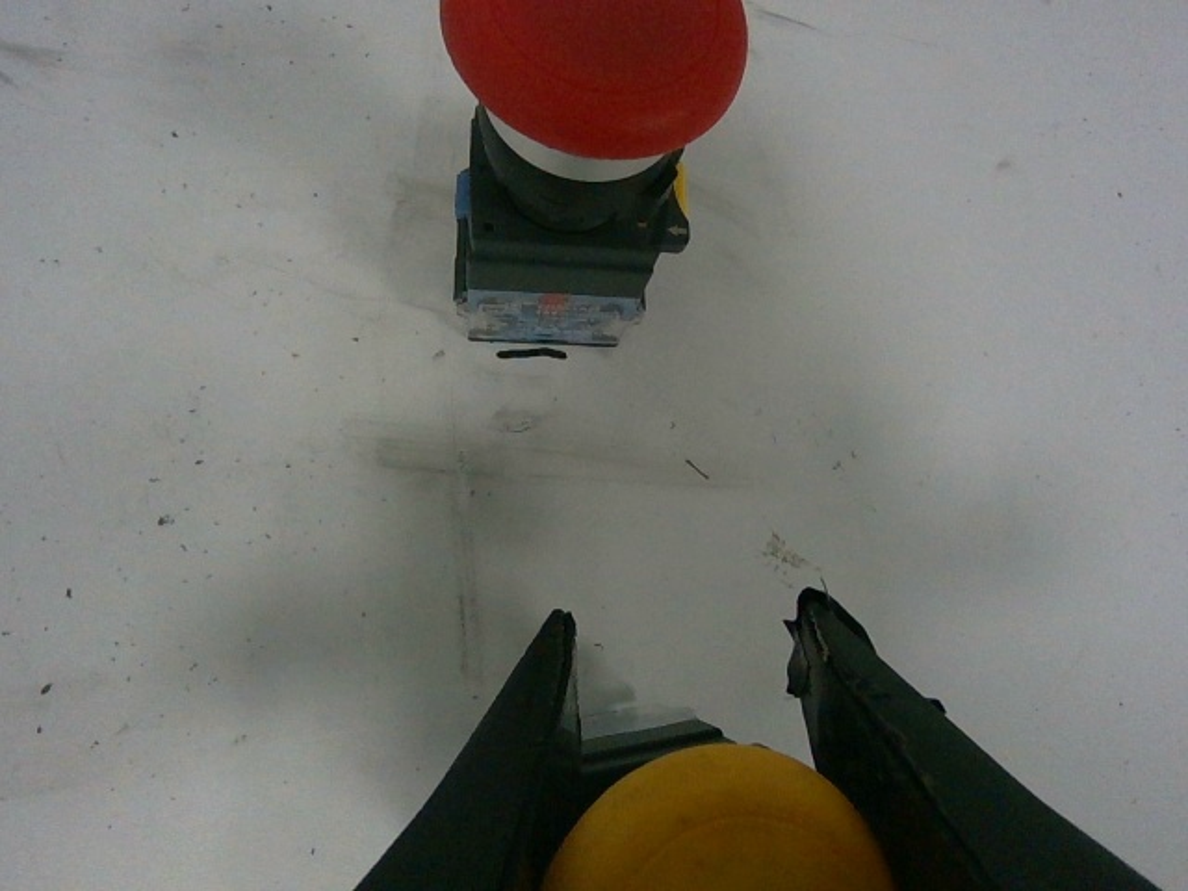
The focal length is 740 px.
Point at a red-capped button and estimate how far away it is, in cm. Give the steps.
Pixel: (600, 78)
Endpoints: (463, 79), (739, 79)
Size in the image = 739 − 463 = 276 px
Real size ≈ 3.4 cm
Distance from the camera = focal length × real size / size in the image = 740 × 3.4 / 276 = 9.1 cm
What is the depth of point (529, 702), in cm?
7.8
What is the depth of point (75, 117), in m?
0.154
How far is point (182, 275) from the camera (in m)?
0.150
